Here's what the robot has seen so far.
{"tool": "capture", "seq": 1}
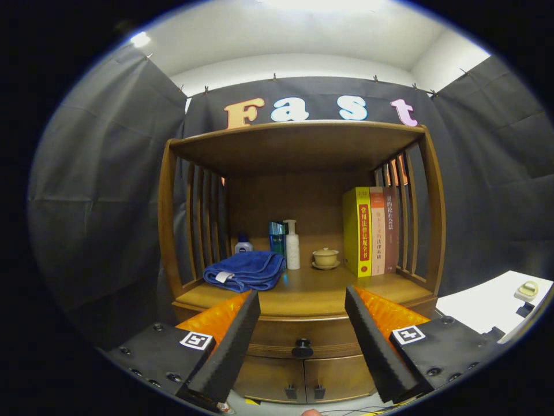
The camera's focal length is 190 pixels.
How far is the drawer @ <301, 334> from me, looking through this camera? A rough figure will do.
0.27 m

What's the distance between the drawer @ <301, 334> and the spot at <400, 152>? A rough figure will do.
0.56 m

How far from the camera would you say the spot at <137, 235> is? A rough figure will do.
0.68 m

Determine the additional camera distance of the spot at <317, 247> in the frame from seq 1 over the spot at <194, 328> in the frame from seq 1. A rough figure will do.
0.55 m

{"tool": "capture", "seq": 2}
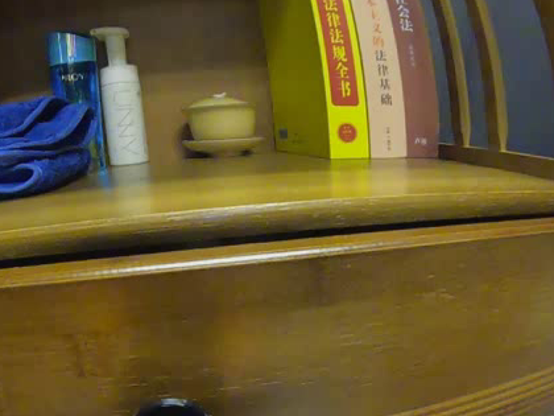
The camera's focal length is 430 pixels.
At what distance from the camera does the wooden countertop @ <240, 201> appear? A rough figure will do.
0.18 m

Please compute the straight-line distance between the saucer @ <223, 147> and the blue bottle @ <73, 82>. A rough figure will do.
0.17 m

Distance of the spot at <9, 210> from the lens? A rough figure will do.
0.20 m

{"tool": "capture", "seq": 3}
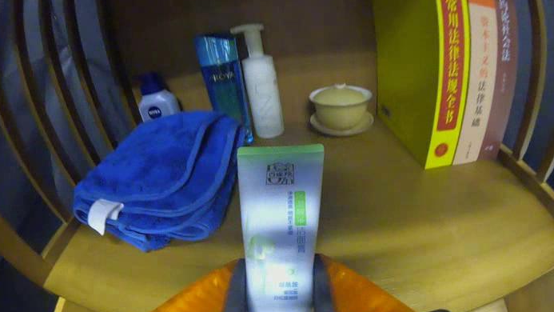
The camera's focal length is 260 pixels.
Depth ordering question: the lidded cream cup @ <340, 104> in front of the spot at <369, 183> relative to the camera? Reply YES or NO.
NO

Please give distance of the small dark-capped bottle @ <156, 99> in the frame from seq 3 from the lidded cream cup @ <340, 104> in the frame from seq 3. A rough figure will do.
0.26 m

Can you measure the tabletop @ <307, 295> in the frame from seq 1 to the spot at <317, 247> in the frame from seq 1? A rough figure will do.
0.28 m

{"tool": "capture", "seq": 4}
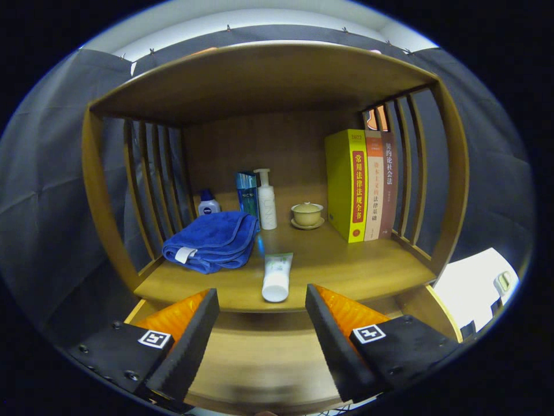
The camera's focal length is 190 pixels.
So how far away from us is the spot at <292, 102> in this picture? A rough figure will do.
0.40 m

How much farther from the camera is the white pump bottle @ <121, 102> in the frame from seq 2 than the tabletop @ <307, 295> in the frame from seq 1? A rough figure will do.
0.07 m

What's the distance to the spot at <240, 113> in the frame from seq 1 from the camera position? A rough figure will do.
1.02 m

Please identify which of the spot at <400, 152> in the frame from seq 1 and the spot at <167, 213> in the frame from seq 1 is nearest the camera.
The spot at <167, 213> in the frame from seq 1

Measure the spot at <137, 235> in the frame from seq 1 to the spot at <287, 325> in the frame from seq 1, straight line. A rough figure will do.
0.77 m

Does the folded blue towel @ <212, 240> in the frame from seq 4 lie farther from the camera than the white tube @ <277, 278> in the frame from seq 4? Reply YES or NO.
YES

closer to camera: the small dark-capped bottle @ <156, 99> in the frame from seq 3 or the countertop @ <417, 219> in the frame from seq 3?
The countertop

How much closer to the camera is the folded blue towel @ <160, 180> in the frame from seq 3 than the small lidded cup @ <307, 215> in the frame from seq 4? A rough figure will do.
0.25 m

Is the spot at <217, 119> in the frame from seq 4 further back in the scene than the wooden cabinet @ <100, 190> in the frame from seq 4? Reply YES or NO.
YES

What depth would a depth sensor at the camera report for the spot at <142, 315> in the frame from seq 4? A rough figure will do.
0.21 m

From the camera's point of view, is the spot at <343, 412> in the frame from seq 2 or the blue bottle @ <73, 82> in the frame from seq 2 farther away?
The blue bottle @ <73, 82> in the frame from seq 2

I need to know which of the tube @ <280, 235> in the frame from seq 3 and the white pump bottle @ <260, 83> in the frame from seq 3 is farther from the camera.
The white pump bottle

